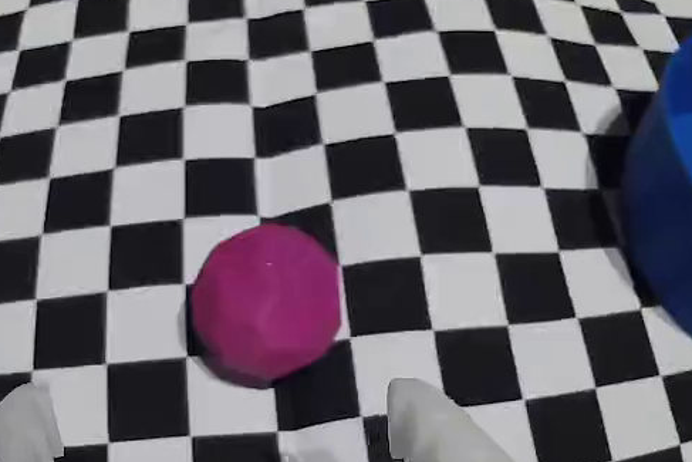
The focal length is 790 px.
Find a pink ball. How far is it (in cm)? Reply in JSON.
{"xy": [267, 303], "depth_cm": 16.0}
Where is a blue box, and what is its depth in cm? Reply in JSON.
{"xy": [678, 202], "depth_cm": 17.5}
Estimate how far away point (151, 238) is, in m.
0.202
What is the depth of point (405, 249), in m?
0.198
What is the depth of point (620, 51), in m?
0.247
